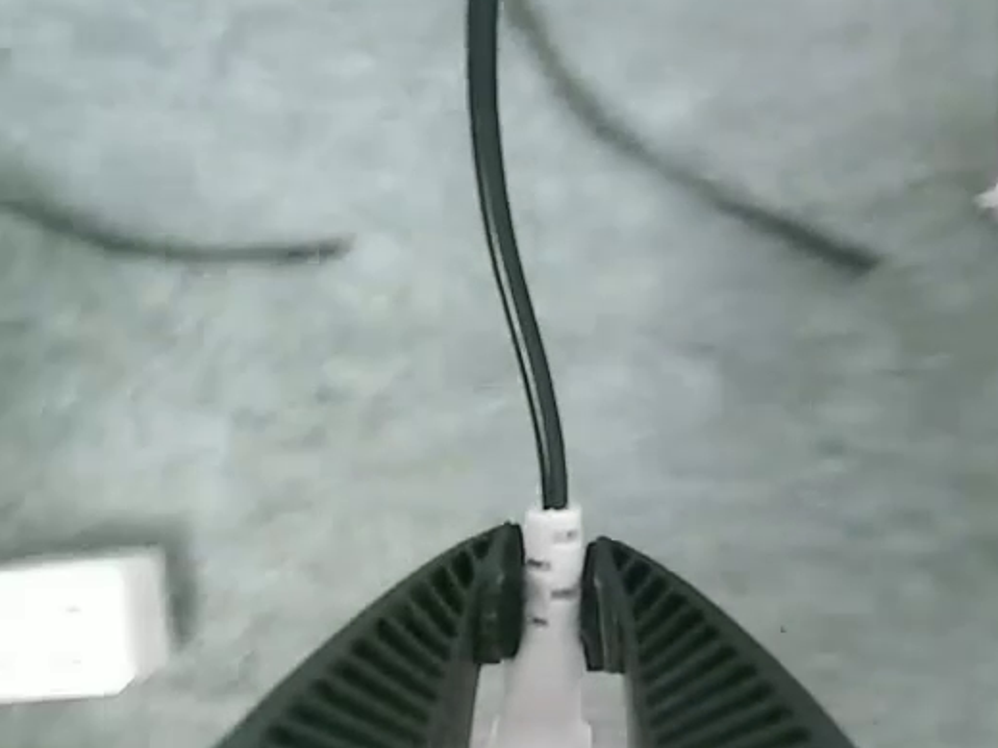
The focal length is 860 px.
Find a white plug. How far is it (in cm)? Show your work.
Location: (77, 627)
Edge pixels: (66, 555), (78, 697)
Span in the image = √((78 - 66)² + (697 - 555)²) = 143 px
True span ≈ 3.4 cm
Depth = focal length · true span / span in the image = 860 · 3.4 / 143 = 20.4 cm
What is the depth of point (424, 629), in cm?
10.7
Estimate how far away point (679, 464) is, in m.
0.219
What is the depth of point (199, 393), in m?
0.221
